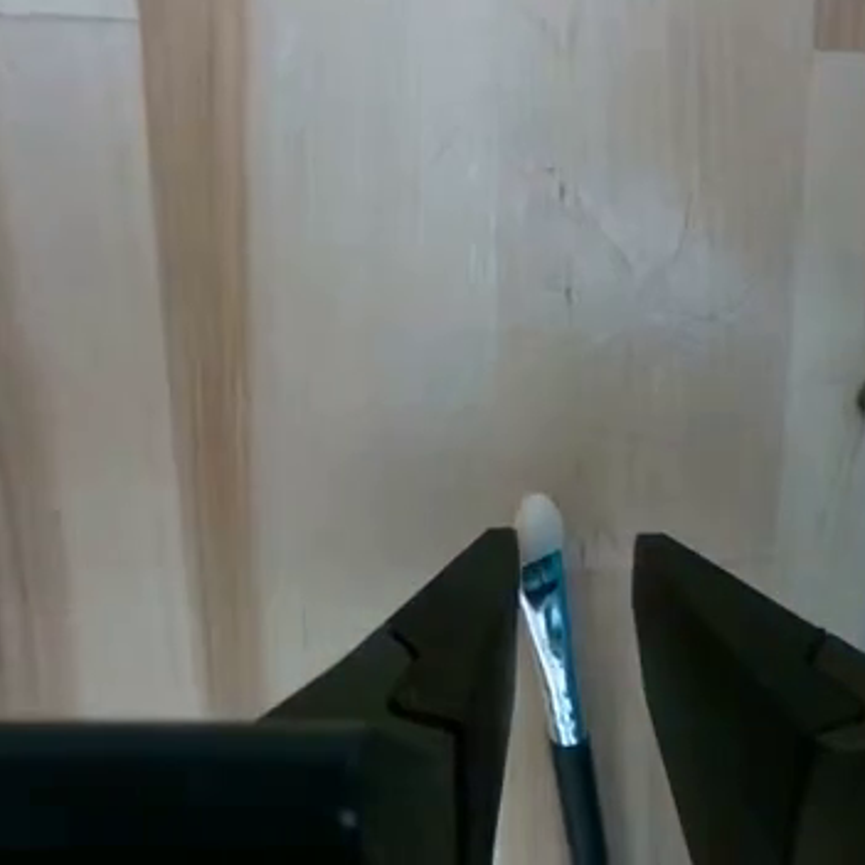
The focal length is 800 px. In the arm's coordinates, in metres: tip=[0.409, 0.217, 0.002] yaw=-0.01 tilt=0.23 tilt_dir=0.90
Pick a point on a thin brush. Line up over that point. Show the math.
Thin brush: pixel (553, 644)
Where the gripper would land: (567, 543)
Error right in the picture ≈ -0.002 m
Error up in the picture ≈ -0.015 m
Picture right, in the arm's axes = (cos(yaw), sin(yaw)) = (cos(-0.01), sin(-0.01)) = (1.000, -0.010)
Picture up, in the arm's axes = (-sin(yaw), cos(yaw)) = (0.010, 1.000)
Move = error right × picture right + error up × picture up = -0.002 × (1.000, -0.010) + (-0.015) × (0.010, 1.000) = (-0.002, -0.015) m
New position = tip + move = (0.409, 0.217) + (-0.002, -0.015) = (0.407, 0.202) m
Length of the move = √((-0.002)² + (-0.015)²) = 0.015 m
Lined up already (within 0.02 m)? 0.015 < 0.02, so yes
